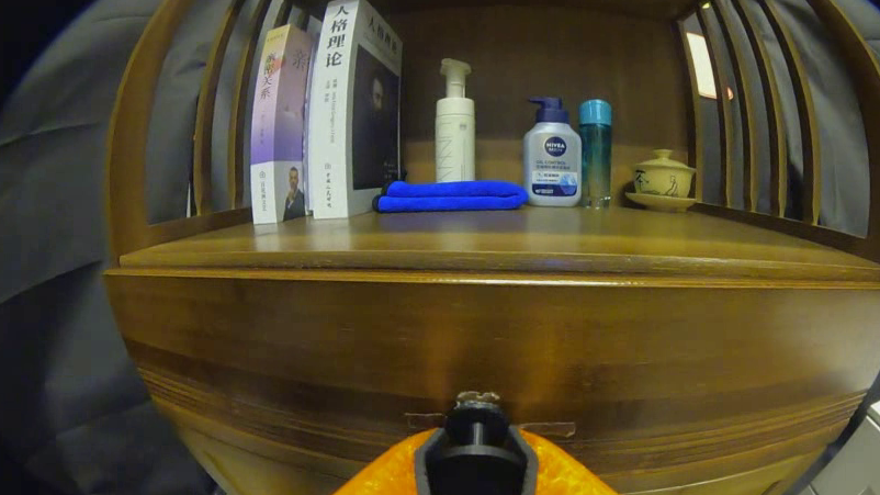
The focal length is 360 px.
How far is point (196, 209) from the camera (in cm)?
24.3
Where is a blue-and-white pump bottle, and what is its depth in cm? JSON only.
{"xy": [552, 158], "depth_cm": 33.9}
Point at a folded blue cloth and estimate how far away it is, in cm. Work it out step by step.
Pixel: (450, 197)
Opposite edges: (377, 198), (525, 193)
Size in pixels = sqrt((525 - 377)^2 + (198 - 193)^2) = 148 px
Real size: about 13.4 cm
Depth = focal length * real size / size in pixels = 360 * 13.4 / 148 = 32.6 cm
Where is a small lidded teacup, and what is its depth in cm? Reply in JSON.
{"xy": [662, 180], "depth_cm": 34.6}
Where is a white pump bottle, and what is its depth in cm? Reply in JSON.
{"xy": [454, 125], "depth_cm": 33.4}
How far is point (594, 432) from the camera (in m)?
0.15
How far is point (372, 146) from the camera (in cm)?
31.9
